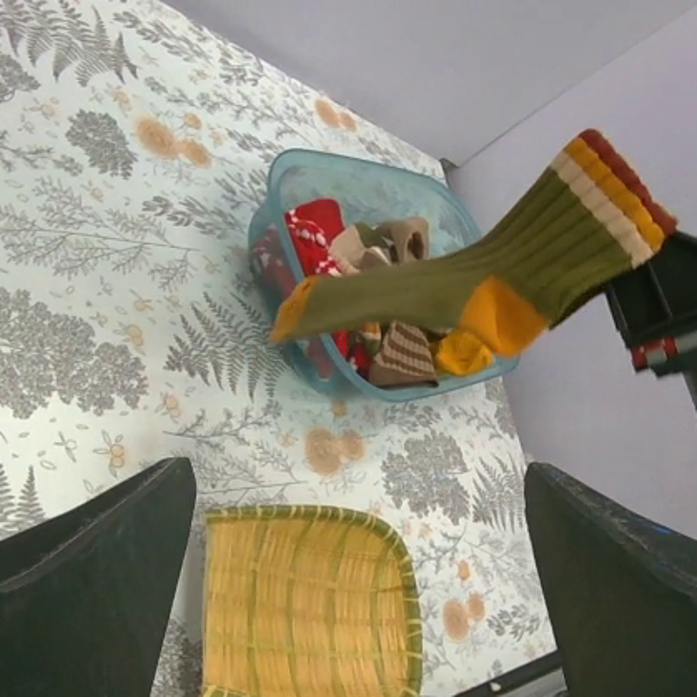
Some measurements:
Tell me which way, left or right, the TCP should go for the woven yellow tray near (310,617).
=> left
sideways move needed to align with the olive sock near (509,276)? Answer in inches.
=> right 3.1 in
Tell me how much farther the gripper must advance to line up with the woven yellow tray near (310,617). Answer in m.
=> 0.110 m
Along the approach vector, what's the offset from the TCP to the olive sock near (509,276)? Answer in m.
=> 0.188 m
